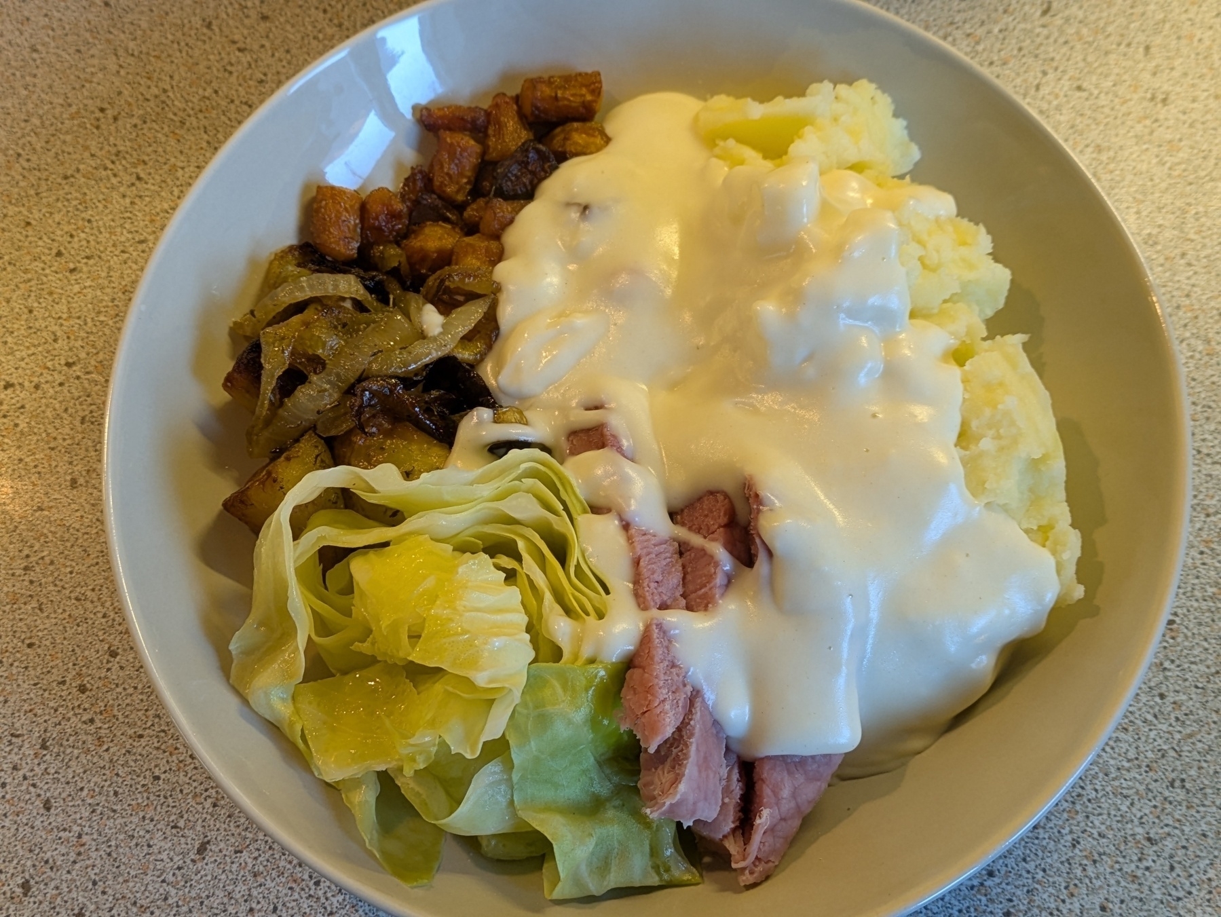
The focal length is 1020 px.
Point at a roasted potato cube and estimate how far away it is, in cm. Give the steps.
Location: (282, 482)
Edge pixels: (236, 518), (330, 455)
Size in the image = √((330 - 236)² + (518 - 455)²) = 113 px
Actual size ≈ 2.8 cm
Distance from the camera = focal length · actual size / size in the image = 1020 · 2.8 / 113 = 25.3 cm
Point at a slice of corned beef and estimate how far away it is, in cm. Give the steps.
Location: (778, 808)
Edge pixels: (739, 880), (808, 755)
Size in the image = √((808 - 739)² + (880 - 755)²) = 143 px
Actual size ≈ 3.4 cm
Distance from the camera = focal length · actual size / size in the image = 1020 · 3.4 / 143 = 24.3 cm
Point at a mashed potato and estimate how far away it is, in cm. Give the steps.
Location: (938, 296)
Edge pixels: (806, 94), (1081, 596)
Size in the image = √((1081 - 806)² + (596 - 94)²) = 572 px
Actual size ≈ 15.0 cm
Distance from the camera = focal length · actual size / size in the image = 1020 · 15.0 / 572 = 26.7 cm
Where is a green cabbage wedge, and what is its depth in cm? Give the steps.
Location: (417, 643)
Edge pixels: (372, 852), (457, 472)
Size in the image = √((457 - 372)² + (852 - 472)²) = 389 px
Actual size ≈ 9.0 cm
Distance from the camera = focal length · actual size / size in the image = 1020 · 9.0 / 389 = 23.6 cm
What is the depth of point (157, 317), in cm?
25.3
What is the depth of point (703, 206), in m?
0.279
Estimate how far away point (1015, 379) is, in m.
0.258
